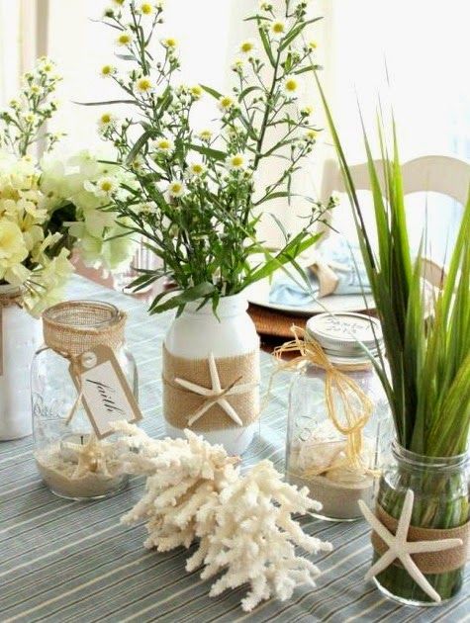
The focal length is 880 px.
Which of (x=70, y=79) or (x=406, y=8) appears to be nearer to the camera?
(x=406, y=8)

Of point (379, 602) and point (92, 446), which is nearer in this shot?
point (379, 602)

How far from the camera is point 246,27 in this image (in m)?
2.59

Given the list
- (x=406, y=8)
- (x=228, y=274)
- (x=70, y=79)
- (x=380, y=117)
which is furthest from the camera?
(x=70, y=79)

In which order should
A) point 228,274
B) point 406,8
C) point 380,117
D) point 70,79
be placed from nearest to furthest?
point 380,117 < point 228,274 < point 406,8 < point 70,79

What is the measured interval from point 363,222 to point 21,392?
50cm

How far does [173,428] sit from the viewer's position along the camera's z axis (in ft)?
3.15

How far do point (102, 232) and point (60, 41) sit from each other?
221 centimetres

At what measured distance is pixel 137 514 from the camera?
0.82 meters

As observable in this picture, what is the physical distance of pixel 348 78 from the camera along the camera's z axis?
244cm

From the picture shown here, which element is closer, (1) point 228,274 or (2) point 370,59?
(1) point 228,274

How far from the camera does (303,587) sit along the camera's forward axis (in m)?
0.79

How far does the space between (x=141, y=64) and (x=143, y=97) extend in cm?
5

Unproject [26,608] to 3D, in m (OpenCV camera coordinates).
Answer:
(-0.18, 0.26, 0.76)

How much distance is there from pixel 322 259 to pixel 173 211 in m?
1.21

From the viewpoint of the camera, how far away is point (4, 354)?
38.8 inches

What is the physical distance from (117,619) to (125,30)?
53cm

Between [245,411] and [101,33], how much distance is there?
2.27 metres

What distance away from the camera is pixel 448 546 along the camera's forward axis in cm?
72

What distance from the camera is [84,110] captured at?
299 centimetres

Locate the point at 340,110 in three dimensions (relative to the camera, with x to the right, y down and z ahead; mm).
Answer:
(298, -567, 2482)

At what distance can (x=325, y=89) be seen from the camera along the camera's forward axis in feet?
7.96

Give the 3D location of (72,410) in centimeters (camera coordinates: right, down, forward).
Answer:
(-17, 11, 95)
